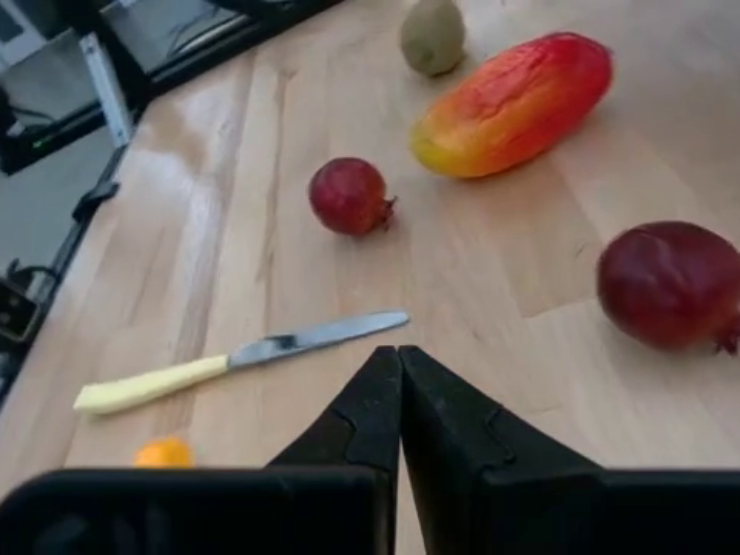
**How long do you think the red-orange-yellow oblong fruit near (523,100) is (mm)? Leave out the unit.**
114

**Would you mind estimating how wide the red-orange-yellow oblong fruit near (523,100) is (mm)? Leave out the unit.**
61

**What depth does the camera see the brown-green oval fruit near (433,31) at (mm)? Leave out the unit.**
384

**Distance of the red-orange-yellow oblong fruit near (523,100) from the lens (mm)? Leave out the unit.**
273

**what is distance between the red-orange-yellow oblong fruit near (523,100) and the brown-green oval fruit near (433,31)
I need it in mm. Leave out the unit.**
149

